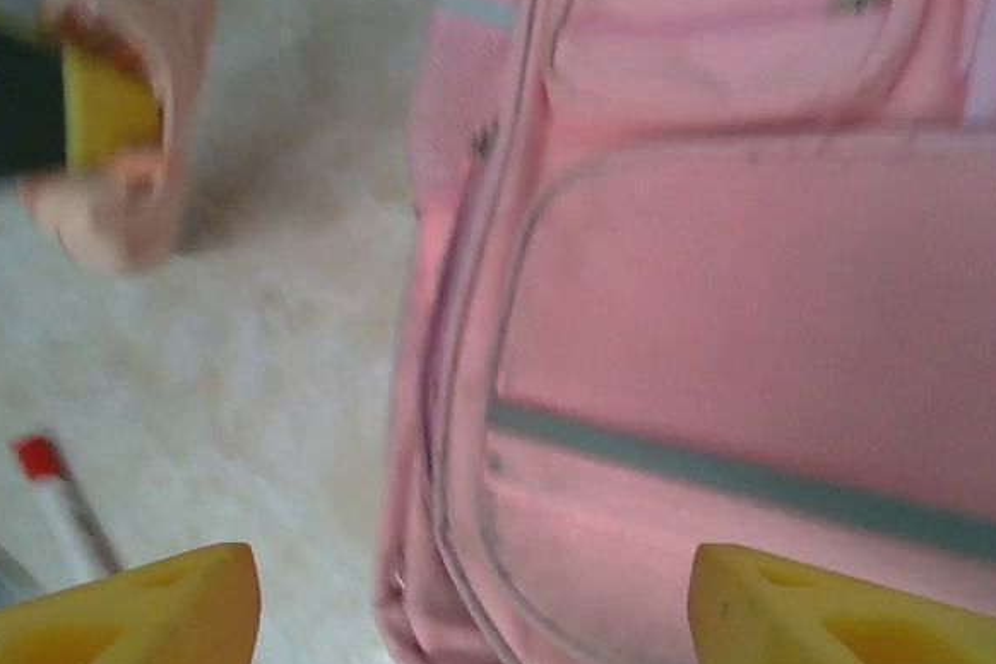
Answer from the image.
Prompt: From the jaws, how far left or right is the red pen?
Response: 23.2 centimeters to the left

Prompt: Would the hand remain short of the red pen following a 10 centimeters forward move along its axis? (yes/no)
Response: yes

